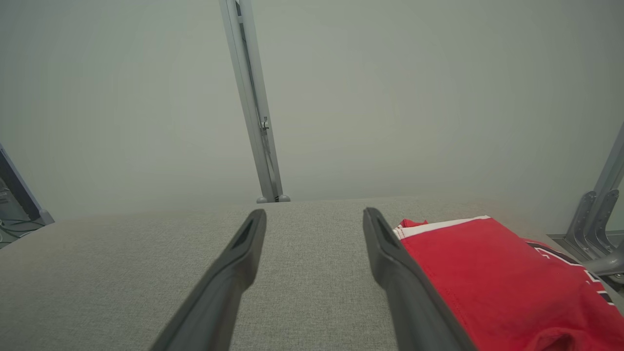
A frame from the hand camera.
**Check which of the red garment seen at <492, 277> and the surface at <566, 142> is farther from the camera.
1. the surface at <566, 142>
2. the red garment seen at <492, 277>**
1. the surface at <566, 142>

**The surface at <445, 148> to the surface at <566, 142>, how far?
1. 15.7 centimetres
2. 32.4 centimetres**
2. 32.4 centimetres

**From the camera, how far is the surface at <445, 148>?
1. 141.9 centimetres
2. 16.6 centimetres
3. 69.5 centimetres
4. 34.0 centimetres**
3. 69.5 centimetres

